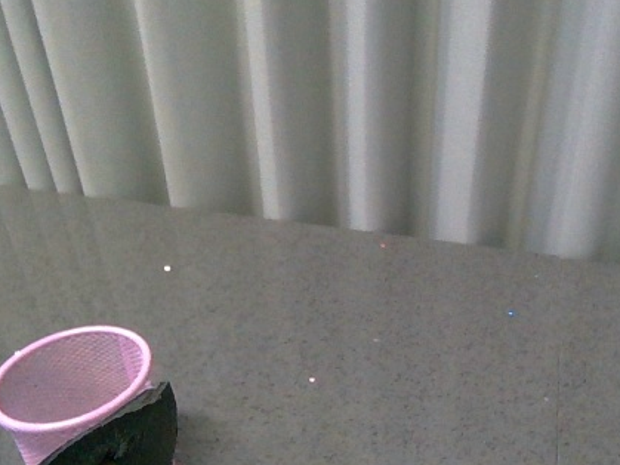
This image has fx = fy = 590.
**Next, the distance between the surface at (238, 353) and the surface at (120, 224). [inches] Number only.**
12.8

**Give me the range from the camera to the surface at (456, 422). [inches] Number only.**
16.5

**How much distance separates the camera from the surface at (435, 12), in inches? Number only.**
24.1

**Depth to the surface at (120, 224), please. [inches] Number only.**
30.0

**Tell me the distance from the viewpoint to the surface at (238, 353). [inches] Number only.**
20.1

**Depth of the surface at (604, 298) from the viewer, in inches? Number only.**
22.0

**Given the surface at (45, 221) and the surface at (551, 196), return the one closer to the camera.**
surface at (551, 196)

